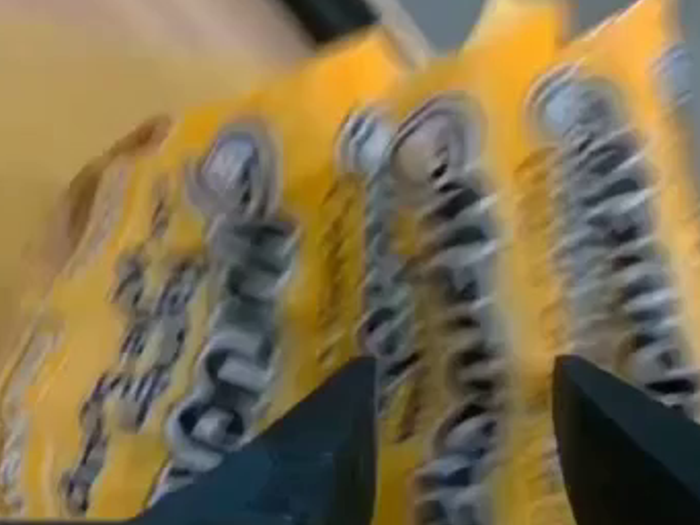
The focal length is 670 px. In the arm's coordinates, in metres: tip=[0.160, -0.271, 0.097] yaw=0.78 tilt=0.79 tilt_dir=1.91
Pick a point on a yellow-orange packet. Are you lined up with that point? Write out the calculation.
Yellow-orange packet: pixel (467, 355)
Where the gripper would land if it went straight down: (467, 381)
Gap right in the picture ≈ 0.001 m
Gap up in the picture ≈ 0.005 m
Picture right, in the arm's axes = (cos(yaw), sin(yaw)) = (cos(0.78), sin(0.78)) = (0.711, 0.703)
Picture up, in the arm's axes = (-sin(yaw), cos(yaw)) = (-0.703, 0.711)
Move = gap right × picture right + gap up × picture up = 0.001 × (0.711, 0.703) + 0.005 × (-0.703, 0.711) = (-0.003, 0.004) m
Goal = tip + move = (0.160, -0.271) + (-0.003, 0.004) = (0.157, -0.267) m
Length of the move = √((-0.003)² + 0.004²) = 0.005 m
Lined up (within 0.02 m)? 0.005 < 0.02, so yes
